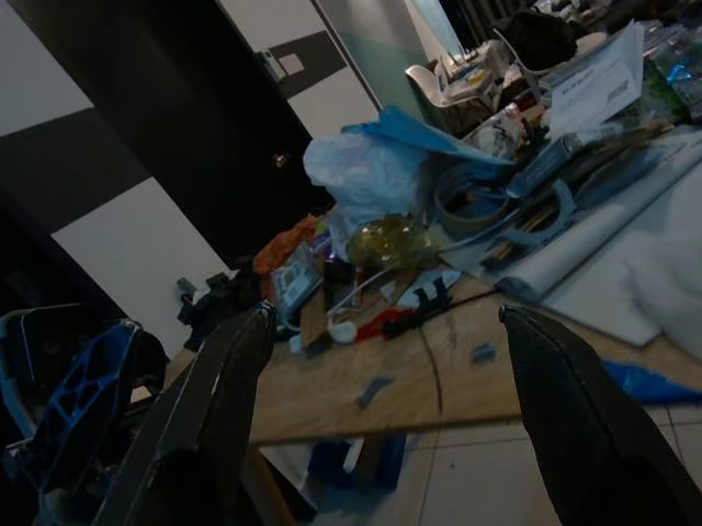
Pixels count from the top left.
Depth to point x=388, y=204, please. I need it in cm. Format: JSON

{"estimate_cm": 51.7}

Determine whether point x=499, y=232 or point x=544, y=240 is closer to the camera. Format: JSON

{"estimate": "point x=544, y=240"}

Tell me if point x=478, y=399 is farther away than point x=200, y=363. Format: JSON

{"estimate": true}

Point x=495, y=157 — depth, in cm? Format: JSON

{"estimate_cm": 46.6}

